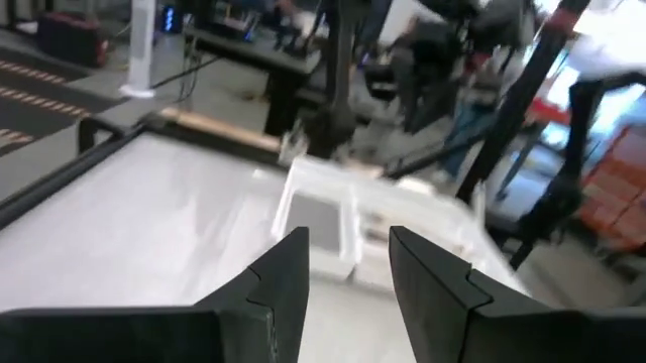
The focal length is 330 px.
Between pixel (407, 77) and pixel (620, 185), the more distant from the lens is pixel (620, 185).
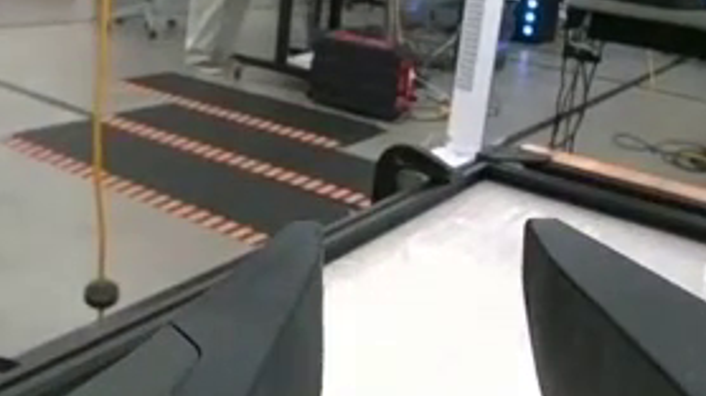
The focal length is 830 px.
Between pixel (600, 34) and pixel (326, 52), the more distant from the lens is pixel (326, 52).
